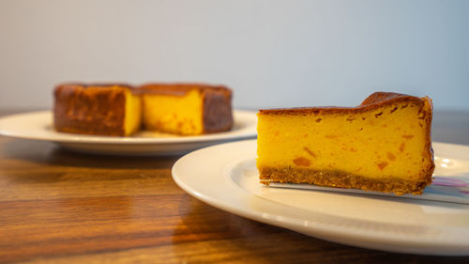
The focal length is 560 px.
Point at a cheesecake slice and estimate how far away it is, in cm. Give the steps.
Pixel: (351, 145)
Edge pixels: (257, 147), (430, 143)
Span in pixels = sqrt((430 - 257)**2 + (147 - 143)**2) = 173 px
Actual span ~ 9.0 cm
Depth = focal length * actual span / span in pixels = 560 * 9.0 / 173 = 29.1 cm
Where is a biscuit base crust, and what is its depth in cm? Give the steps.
Pixel: (342, 180)
Edge pixels: (260, 173), (425, 186)
Span in pixels = sqrt((425 - 260)**2 + (186 - 173)**2) = 166 px
Actual span ~ 8.6 cm
Depth = focal length * actual span / span in pixels = 560 * 8.6 / 166 = 29.0 cm
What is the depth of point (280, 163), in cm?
30.1
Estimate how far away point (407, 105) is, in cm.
27.9
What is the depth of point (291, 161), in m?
0.301
